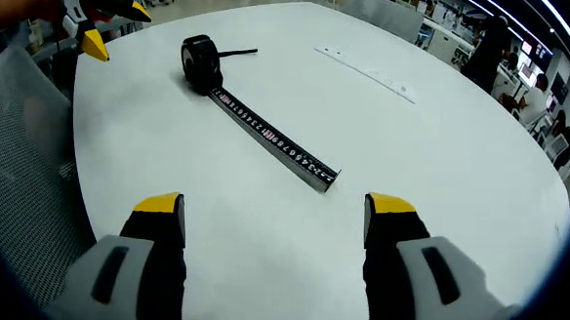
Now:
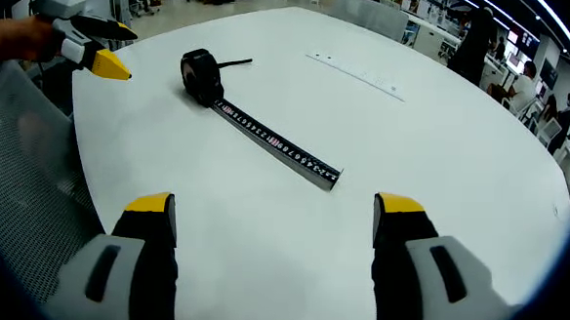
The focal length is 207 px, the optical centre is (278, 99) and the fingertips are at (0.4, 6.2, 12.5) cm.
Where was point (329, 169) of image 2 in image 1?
[325, 169]
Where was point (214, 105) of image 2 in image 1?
[211, 94]
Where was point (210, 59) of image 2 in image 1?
[210, 45]
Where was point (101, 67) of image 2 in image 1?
[89, 47]
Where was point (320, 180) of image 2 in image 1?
[315, 180]
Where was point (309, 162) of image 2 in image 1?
[305, 159]
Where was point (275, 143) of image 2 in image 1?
[270, 137]
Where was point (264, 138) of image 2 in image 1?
[259, 130]
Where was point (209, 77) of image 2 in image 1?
[207, 64]
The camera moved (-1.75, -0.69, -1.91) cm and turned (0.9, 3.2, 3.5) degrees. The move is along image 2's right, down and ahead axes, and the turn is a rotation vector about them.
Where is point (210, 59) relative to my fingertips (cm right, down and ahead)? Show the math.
Match in image 1: (210, 45)
Lens distortion: small
Corrected for the turn = (210, 45) rotated by (-0.9, -3.2, -3.5) degrees = (194, 52)
Parallax in x = 194 - 210 = -16 px
Pixels from centre = 194 - 278 = -84 px
Depth = (focal length * move right - pixels from centre * move ahead) / parallax = (207 * (-1.75) - (-84) * (-1.91)) / (-16) = (-362.25 - 160.44) / (-16) = -522.69 / (-16) = 32.7 cm
Right of the camera: about -11.3 cm
Down from the camera: about -6.7 cm
From the fingertips = (right, down, depth) - fingertips = (-11.3, -6.7, 32.7) - (0.4, 6.2, 12.5) = (-11.7, -12.9, 20.2) cm
Would the fingertips close on that exact spot? no
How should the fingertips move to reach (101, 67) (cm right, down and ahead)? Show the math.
Match in image 1: (89, 47)
Lens distortion: too large to triangulate
Estimated depth: about 15.0 cm
Right of the camera: about -17.8 cm
Down from the camera: about -3.2 cm
From the fingertips = (right, down, depth) - fingertips = (-17.8, -3.2, 15.0) - (0.4, 6.2, 12.5) = (-18.2, -9.4, 2.5) cm
Would the fingertips close on that exact spot? no
